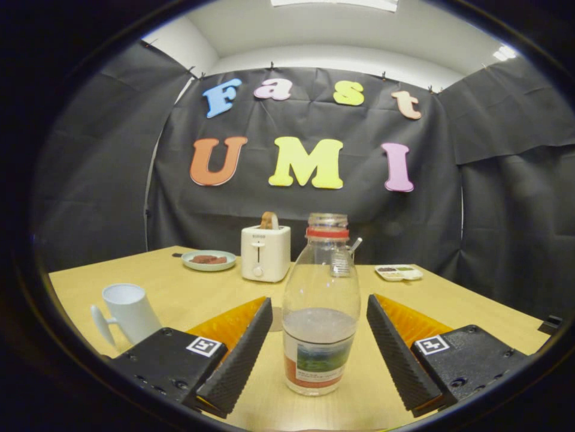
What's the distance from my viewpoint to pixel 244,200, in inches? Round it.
Approximately 35 in.

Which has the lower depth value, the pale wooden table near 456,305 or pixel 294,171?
The pale wooden table near 456,305 is nearer.

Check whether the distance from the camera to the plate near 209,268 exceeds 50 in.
nope

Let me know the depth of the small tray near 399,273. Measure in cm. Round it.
About 53 cm from the camera.

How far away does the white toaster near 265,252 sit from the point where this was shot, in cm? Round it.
About 51 cm.

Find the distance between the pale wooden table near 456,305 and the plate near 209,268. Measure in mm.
~691 mm

